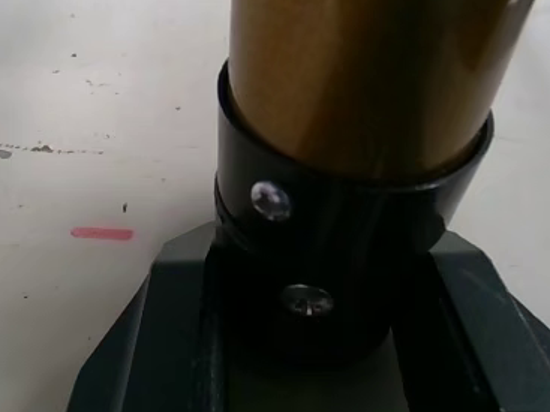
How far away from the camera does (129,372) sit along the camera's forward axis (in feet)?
0.203

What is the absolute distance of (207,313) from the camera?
0.231 feet

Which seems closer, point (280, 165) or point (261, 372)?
point (280, 165)

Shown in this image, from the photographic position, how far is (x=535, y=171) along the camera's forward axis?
129mm

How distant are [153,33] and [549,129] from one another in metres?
0.098

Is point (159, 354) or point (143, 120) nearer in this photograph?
point (159, 354)

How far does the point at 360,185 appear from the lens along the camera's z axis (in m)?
0.062

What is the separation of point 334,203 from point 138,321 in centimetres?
2.6

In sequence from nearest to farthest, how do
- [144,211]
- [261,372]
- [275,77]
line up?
1. [275,77]
2. [261,372]
3. [144,211]

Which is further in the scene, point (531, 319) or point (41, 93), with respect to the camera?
point (41, 93)

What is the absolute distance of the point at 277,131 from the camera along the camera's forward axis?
0.199ft

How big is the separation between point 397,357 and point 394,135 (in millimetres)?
36

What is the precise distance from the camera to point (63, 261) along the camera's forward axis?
0.334 ft

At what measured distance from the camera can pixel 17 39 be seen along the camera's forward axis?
5.57 inches

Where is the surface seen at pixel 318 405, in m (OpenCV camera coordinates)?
(0.006, 0.029, 0.089)

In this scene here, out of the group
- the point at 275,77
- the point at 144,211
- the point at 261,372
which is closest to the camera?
the point at 275,77

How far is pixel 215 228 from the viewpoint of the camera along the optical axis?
0.081 meters

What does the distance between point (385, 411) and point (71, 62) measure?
0.103 meters

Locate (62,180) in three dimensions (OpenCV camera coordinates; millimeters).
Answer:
(-41, -5, 114)

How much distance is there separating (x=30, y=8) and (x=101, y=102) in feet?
0.147

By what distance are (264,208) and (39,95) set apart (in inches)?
3.31

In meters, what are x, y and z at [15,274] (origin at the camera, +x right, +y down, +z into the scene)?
(-0.044, 0.012, 0.099)

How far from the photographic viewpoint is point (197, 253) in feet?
0.248
